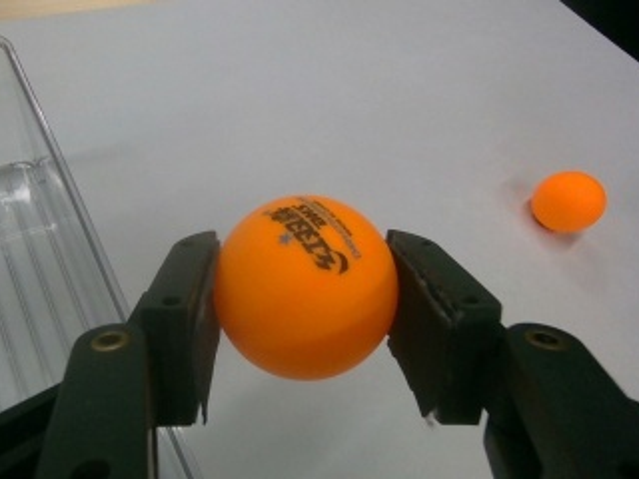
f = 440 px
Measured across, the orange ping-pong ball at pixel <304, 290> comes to 33 mm.
